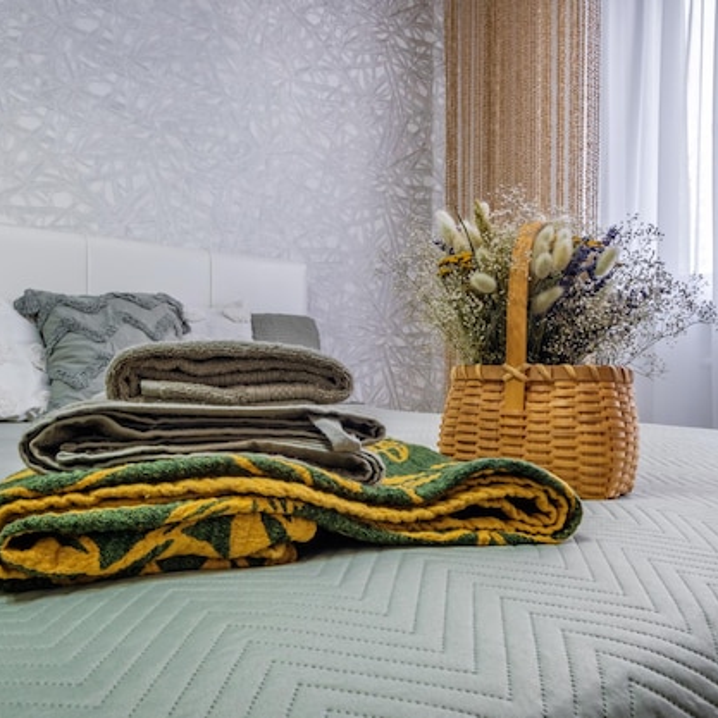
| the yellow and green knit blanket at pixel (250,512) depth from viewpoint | 82.9 centimetres |
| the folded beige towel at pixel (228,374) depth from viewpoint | 100.6 centimetres |
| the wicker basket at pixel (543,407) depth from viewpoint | 118.1 centimetres |
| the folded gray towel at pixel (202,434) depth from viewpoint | 92.0 centimetres |
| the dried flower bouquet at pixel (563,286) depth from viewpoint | 121.5 centimetres |
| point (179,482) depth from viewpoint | 82.5 centimetres |
